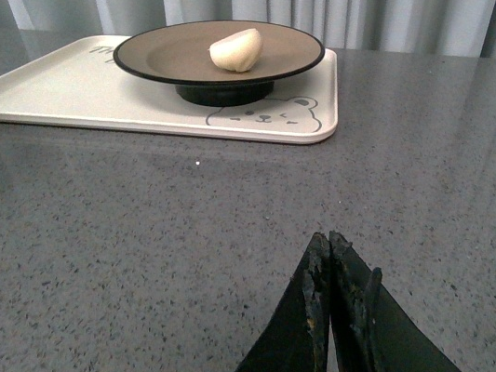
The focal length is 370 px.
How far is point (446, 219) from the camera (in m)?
0.25
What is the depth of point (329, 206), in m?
0.26
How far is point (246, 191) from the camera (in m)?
0.28
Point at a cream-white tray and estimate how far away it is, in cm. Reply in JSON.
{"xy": [74, 86], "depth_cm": 44.2}
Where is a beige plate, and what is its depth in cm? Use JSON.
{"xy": [169, 54], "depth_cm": 43.6}
